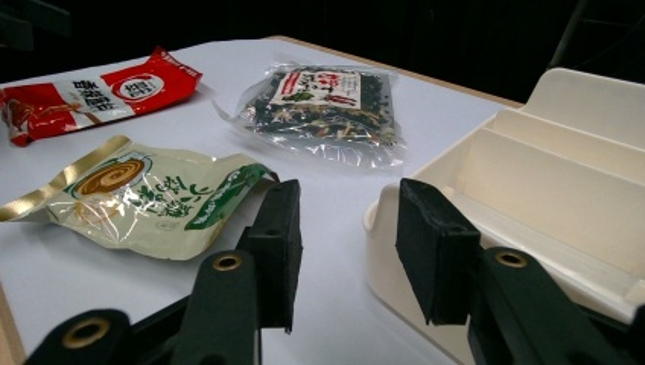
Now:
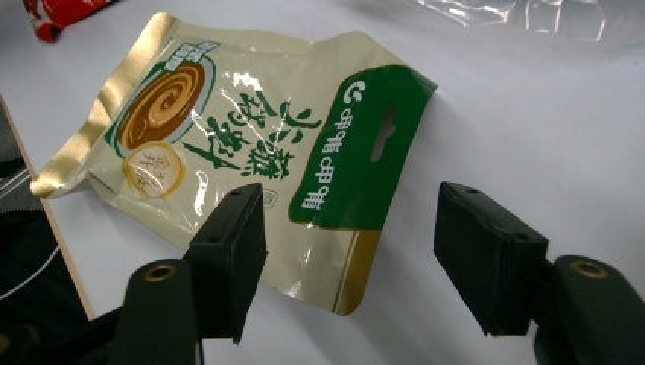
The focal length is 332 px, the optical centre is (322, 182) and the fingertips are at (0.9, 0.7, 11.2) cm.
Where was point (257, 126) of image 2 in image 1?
[173, 193]
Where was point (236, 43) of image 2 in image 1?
[167, 154]
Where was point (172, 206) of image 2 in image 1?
[104, 227]
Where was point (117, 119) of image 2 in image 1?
[76, 181]
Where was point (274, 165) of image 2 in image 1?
[180, 211]
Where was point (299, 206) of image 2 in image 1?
[192, 223]
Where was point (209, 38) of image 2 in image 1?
[149, 151]
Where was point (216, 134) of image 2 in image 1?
[145, 194]
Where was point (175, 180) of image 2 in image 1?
[111, 213]
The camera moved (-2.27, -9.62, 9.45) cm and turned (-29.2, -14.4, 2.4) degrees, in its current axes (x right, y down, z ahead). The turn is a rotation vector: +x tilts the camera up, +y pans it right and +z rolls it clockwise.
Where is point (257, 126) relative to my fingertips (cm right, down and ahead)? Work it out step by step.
Match in image 1: (173, 193)
Lens distortion: small
Corrected for the turn = (173, 193) rotated by (29.2, 14.4, -2.4) degrees = (252, 22)
Parallax in y = 22 - 126 = -104 px
Pixels from centre = 22 - 182 = -160 px
Depth = (focal length * move down - pixels from centre * move ahead) / parallax = (332 * (-9.62) - (-160) * 9.45) / (-104) = (-3193.84 - (-1512)) / (-104) = -1681.84 / (-104) = 16.2 cm
Right of the camera = (x - centre x) * depth / focal length = (257 - 322) * 16.2 / 332 = -3.2 cm
Down from the camera = (y - centre y) * depth / focal length = (126 - 182) * 16.2 / 332 = -2.7 cm
From the fingertips = (right, down, depth) - fingertips = (-3.2, -2.7, 16.2) - (0.9, 0.7, 11.2) = (-4.1, -3.4, 5.0) cm
Between the fingers? no
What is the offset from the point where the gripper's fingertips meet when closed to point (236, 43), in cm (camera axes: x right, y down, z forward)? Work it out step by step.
Match in image 1: (167, 154)
Lens distortion: small
Corrected for the turn = (167, 154) rotated by (29.2, 14.4, -2.4) degrees = (238, -25)
Parallax in y = -25 - 43 = -68 px
Pixels from centre = -25 - 182 = -207 px
Depth = (focal length * move down - pixels from centre * move ahead) / parallax = (332 * (-9.62) - (-207) * 9.45) / (-68) = (-3193.84 - (-1956.15)) / (-68) = -1237.69 / (-68) = 18.2 cm
Right of the camera = (x - centre x) * depth / focal length = (236 - 322) * 18.2 / 332 = -4.7 cm
Down from the camera = (y - centre y) * depth / focal length = (43 - 182) * 18.2 / 332 = -7.6 cm
From the fingertips = (right, down, depth) - fingertips = (-4.7, -7.6, 18.2) - (0.9, 0.7, 11.2) = (-5.6, -8.3, 7.0) cm
Between the fingers? no
